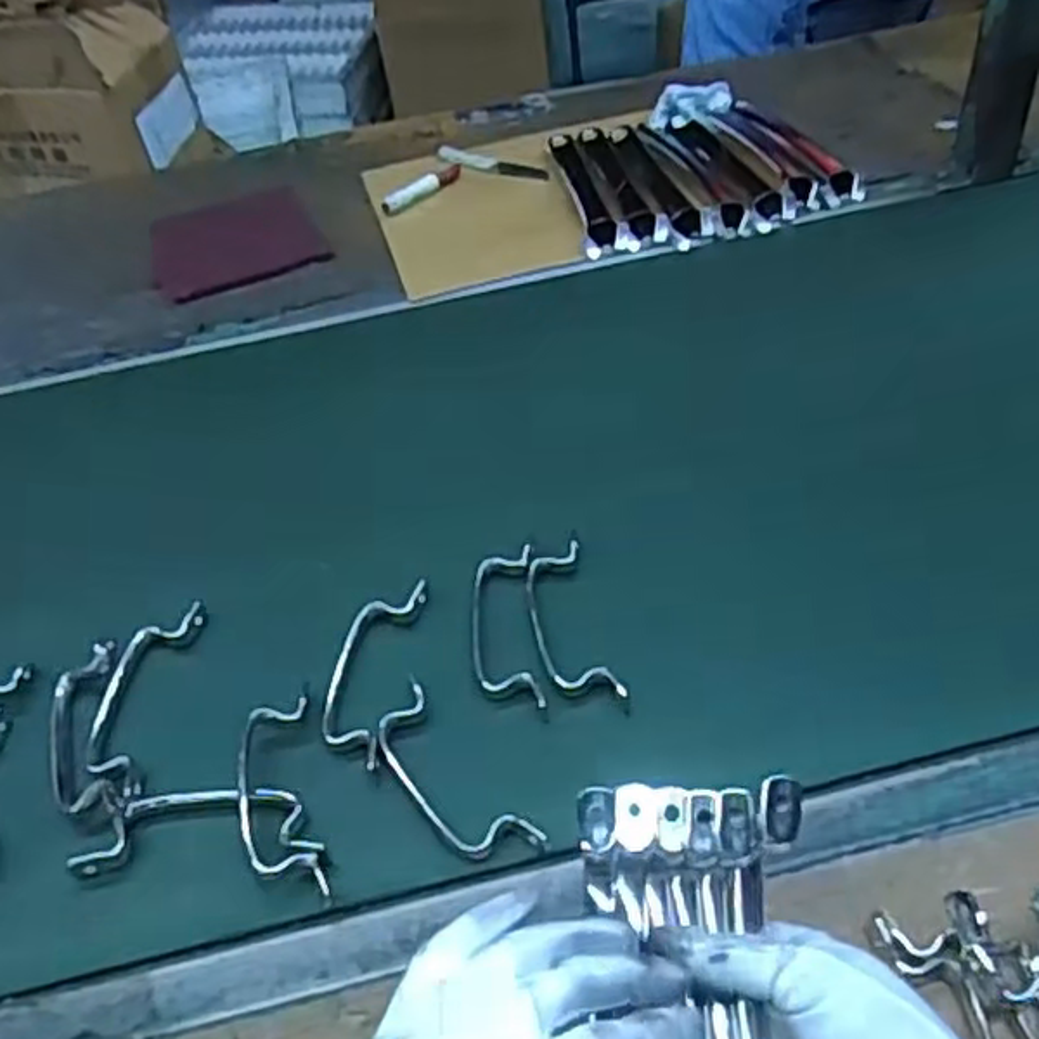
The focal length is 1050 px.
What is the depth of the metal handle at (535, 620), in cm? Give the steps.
Endpoints: (570, 539), (624, 701)
True size ≈ 10.0 cm
Size in pixels = √((624 - 570)² + (701 - 539)²) = 171 px
Depth = focal length · true size / size in pixels = 1050 · 10.0 / 171 = 61.4 cm
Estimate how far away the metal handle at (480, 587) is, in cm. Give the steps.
Endpoints: (525, 543), (541, 711)
True size ≈ 9.8 cm
Size in pixels = √((541 - 525)² + (711 - 543)²) = 169 px
Depth = focal length · true size / size in pixels = 1050 · 9.8 / 169 = 60.9 cm
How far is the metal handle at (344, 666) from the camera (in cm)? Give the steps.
Endpoints: (423, 579), (366, 769)
True size ≈ 11.4 cm
Size in pixels = √((423 - 366)² + (769 - 579)²) = 198 px
Depth = focal length · true size / size in pixels = 1050 · 11.4 / 198 = 60.5 cm
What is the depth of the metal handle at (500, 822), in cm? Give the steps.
Endpoints: (411, 683), (548, 848)
True size ≈ 11.1 cm
Size in pixels = √((548 - 411)² + (848 - 683)²) = 214 px
Depth = focal length · true size / size in pixels = 1050 · 11.1 / 214 = 54.5 cm
